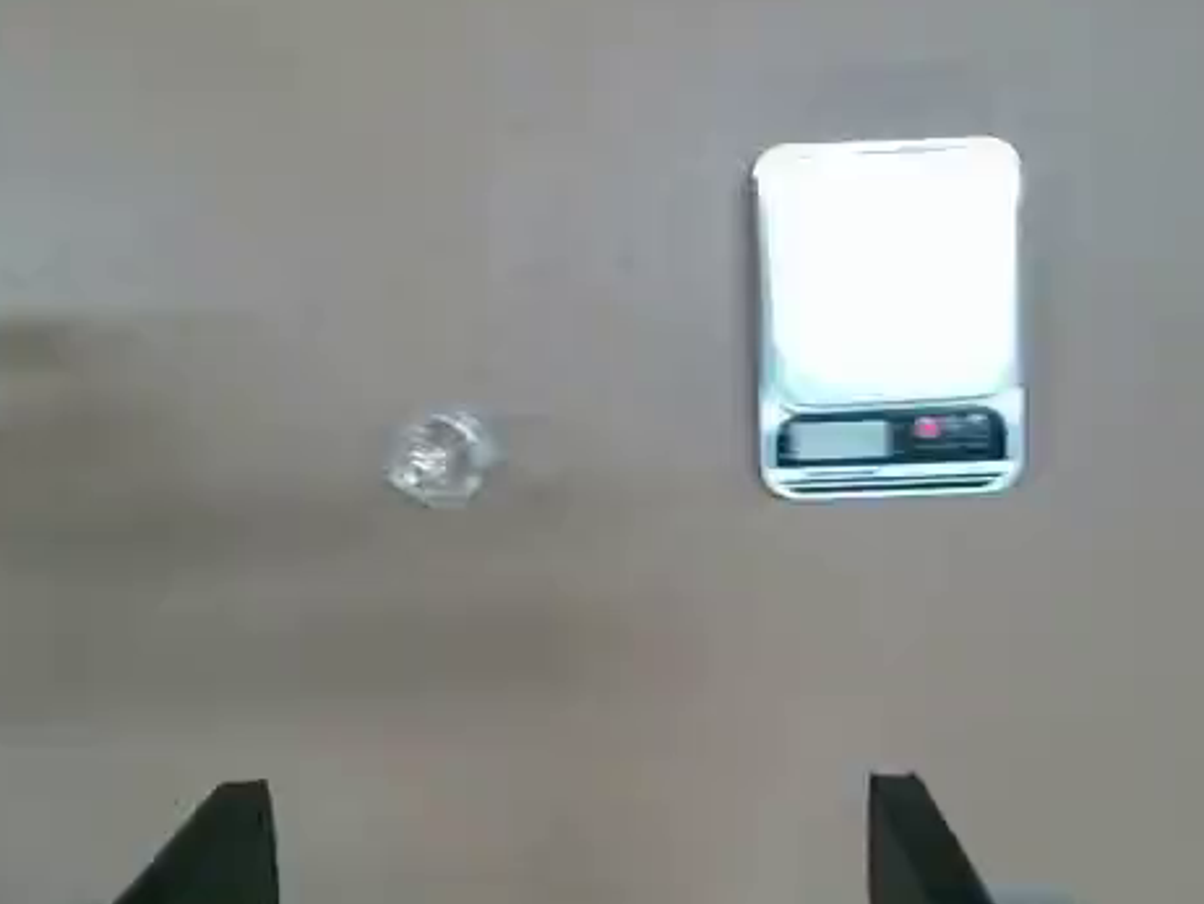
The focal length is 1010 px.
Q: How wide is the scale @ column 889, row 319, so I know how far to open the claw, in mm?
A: roughly 144 mm
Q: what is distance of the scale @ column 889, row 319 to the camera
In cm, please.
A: roughly 56.9 cm
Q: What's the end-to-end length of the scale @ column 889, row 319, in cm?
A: roughly 20.3 cm
